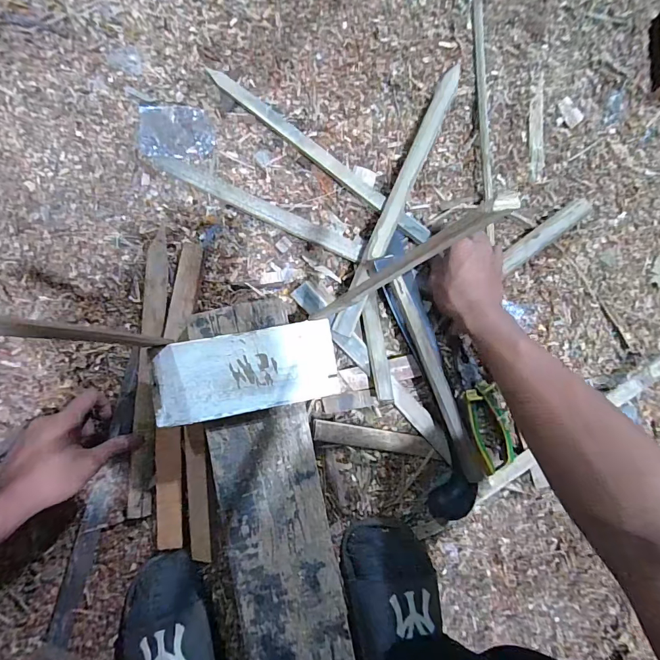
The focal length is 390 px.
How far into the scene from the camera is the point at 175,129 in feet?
1.624

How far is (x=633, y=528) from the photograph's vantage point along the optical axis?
0.265 m

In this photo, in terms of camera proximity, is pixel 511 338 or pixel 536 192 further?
pixel 536 192

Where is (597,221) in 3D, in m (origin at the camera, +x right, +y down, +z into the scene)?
(0.381, -0.154, 0.553)

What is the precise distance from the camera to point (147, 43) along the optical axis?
1.629 ft

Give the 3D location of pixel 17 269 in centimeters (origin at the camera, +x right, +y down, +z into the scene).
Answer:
(-34.6, -6.7, 43.1)

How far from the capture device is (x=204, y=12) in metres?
0.506

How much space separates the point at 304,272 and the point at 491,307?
0.235 m

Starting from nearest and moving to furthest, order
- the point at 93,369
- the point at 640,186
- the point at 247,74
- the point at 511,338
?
the point at 511,338 → the point at 93,369 → the point at 247,74 → the point at 640,186

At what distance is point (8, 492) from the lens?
351 millimetres

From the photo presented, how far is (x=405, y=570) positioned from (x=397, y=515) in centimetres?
6.1

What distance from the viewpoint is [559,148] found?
1.846ft

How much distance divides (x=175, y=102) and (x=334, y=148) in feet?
0.690

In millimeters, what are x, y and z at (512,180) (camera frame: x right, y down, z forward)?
(257, -211, 548)

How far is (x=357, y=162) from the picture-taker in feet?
1.746

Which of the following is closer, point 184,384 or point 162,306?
point 184,384

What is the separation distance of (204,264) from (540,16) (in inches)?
23.68

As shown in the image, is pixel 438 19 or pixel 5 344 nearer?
pixel 5 344

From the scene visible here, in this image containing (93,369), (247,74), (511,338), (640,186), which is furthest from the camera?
(640,186)

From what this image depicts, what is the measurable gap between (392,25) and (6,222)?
546mm

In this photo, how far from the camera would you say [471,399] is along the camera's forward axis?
49.7 cm

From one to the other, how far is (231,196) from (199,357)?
22.2 cm

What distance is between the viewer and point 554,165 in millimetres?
556
